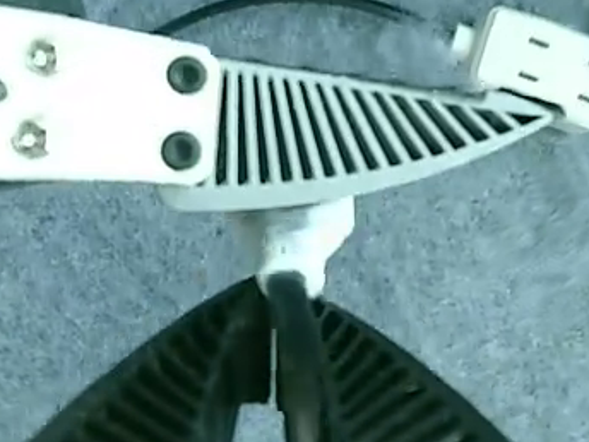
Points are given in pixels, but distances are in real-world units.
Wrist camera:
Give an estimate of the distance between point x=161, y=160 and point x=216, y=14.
Around 16.6 cm.

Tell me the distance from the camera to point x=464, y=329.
Around 27.8 cm.

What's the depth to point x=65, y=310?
Around 26.8 cm.

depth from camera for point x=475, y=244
Around 27.2 cm.

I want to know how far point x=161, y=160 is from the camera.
Around 9.9 cm.

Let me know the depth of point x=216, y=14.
Around 25.3 cm.

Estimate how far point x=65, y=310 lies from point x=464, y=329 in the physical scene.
Around 13.8 cm.

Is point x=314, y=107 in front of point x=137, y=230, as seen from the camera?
Yes.

